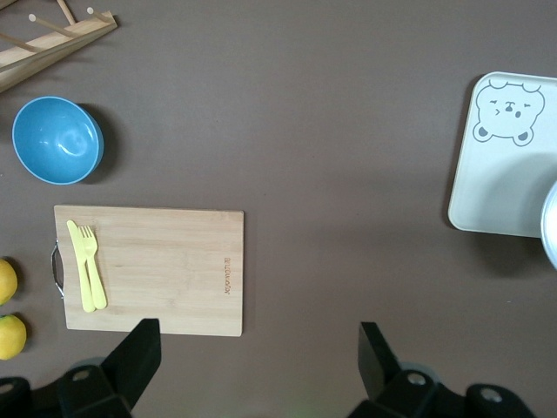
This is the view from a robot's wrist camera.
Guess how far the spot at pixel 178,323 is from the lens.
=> 62.7 cm
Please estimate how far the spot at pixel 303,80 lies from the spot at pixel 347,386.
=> 58.1 cm
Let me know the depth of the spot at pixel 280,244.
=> 60.9 cm
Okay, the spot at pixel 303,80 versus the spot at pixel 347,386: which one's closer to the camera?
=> the spot at pixel 303,80
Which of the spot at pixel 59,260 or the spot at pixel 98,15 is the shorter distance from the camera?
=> the spot at pixel 98,15
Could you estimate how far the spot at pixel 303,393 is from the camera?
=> 67.0 cm
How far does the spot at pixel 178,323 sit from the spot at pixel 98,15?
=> 52.6 cm
